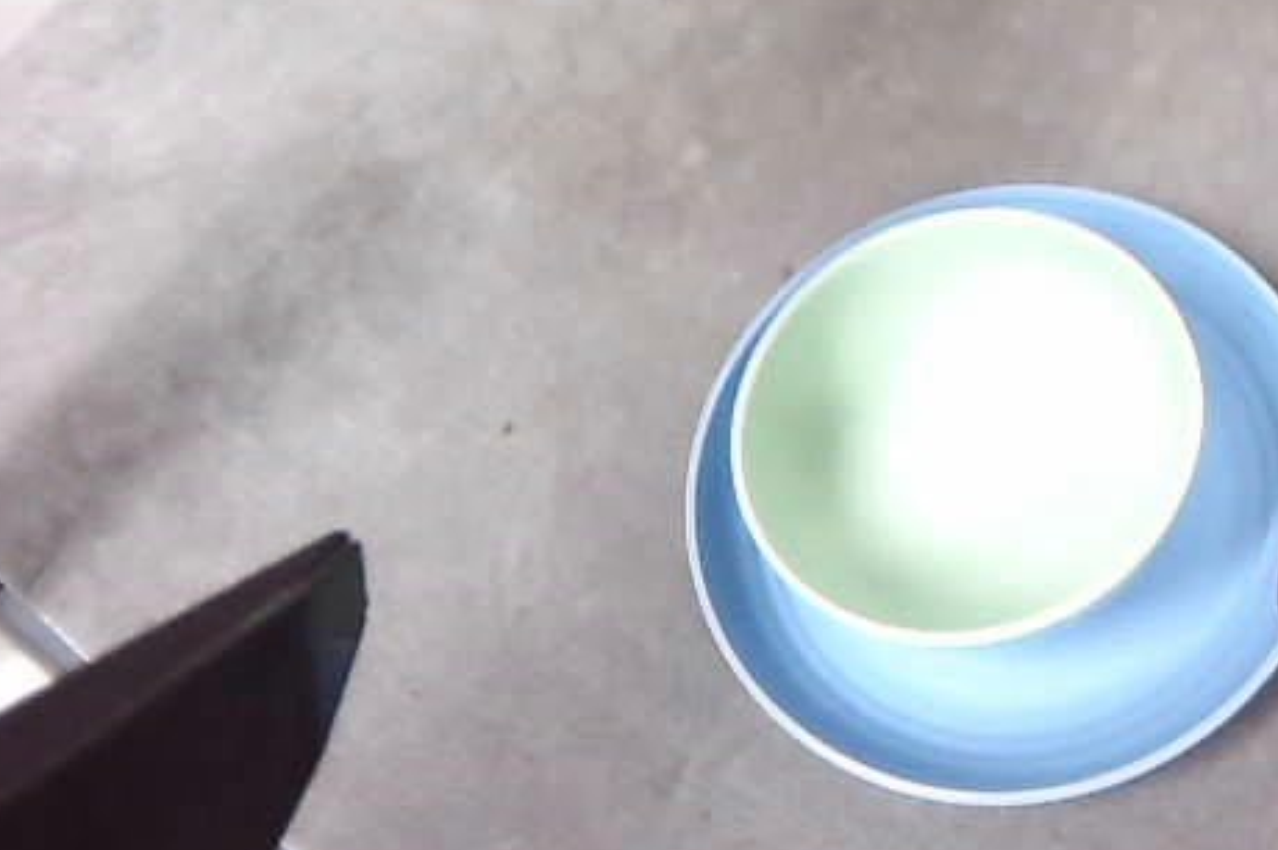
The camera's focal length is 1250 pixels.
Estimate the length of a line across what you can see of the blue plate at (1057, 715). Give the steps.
Real size ~ 20.1 cm
Edge pixels: (1014, 187), (1014, 801)
Size in the image = 801 - 187 = 614 px
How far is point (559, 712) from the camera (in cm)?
40.9
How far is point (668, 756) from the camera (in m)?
0.391
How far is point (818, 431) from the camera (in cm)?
40.7
